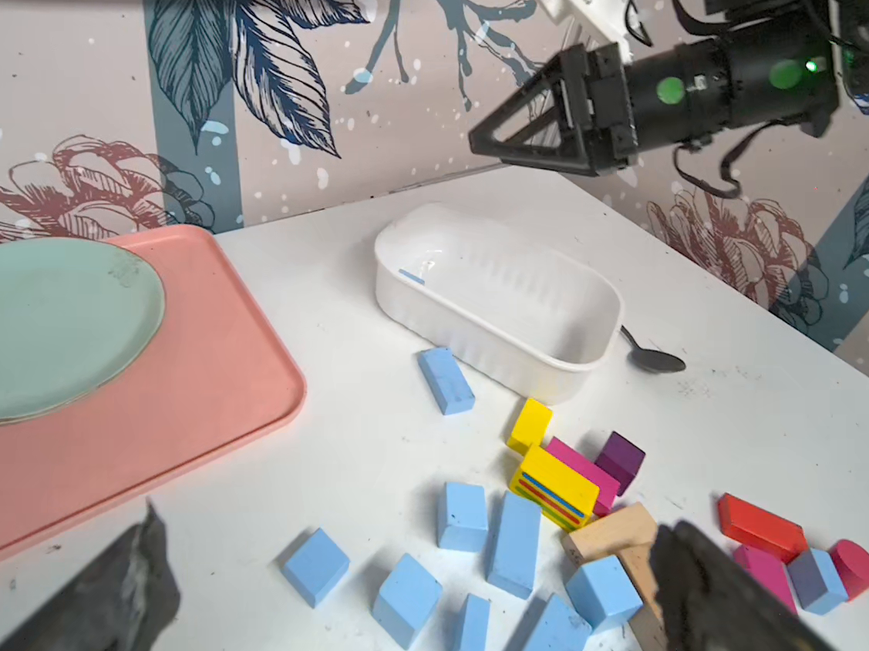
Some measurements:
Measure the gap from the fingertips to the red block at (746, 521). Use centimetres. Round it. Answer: Approx. 45 cm.
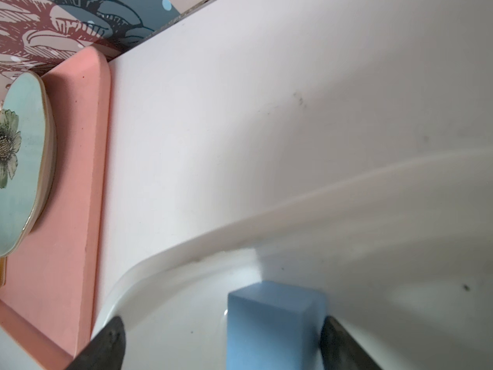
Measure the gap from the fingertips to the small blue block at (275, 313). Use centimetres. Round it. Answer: Approx. 2 cm.
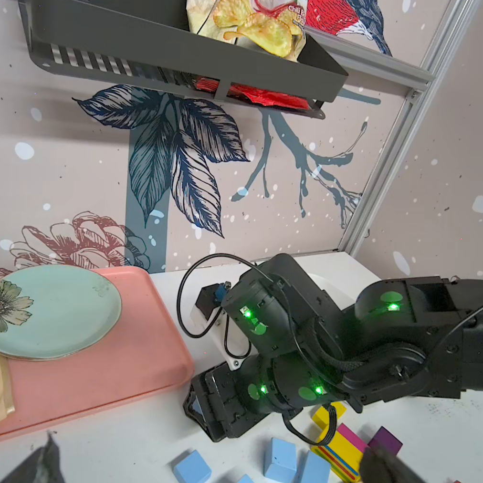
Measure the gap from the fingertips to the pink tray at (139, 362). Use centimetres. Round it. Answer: Approx. 38 cm.
